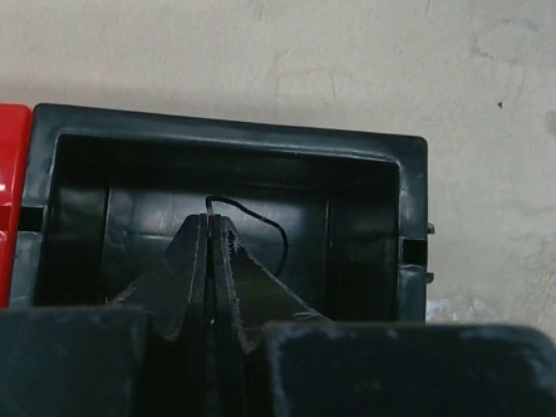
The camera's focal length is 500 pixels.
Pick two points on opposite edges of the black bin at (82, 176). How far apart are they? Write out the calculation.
Physical span ≈ 11.7 cm
Edge pixels: (23, 204), (425, 222)
Span in the image = √((425 - 23)² + (222 - 204)²) = 402 px
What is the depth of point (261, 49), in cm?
23.5
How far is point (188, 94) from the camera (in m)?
0.230
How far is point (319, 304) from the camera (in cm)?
21.3
